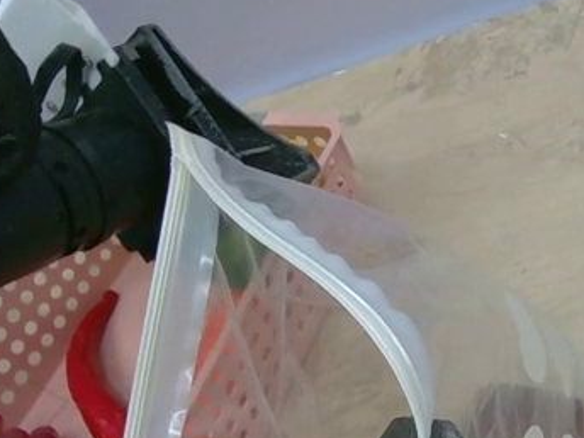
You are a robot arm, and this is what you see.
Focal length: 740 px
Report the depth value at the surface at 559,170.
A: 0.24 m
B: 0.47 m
B
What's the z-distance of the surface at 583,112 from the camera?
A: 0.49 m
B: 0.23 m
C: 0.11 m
A
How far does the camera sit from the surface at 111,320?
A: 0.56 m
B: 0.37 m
A
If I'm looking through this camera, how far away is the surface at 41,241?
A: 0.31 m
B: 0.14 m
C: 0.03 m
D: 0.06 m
A
